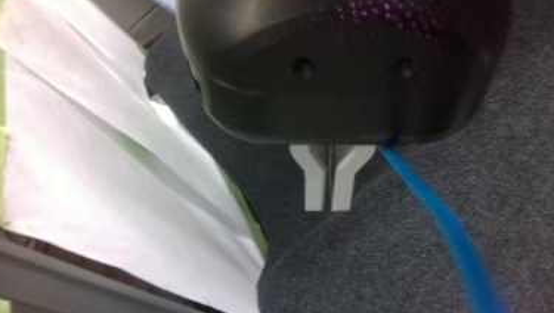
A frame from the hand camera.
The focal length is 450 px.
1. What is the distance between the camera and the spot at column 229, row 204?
656 mm
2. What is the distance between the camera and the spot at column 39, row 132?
354 mm
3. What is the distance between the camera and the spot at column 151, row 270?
349 mm
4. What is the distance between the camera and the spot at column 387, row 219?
469 mm
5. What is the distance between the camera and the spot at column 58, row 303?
253 mm
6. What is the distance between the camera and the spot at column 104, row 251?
315 mm
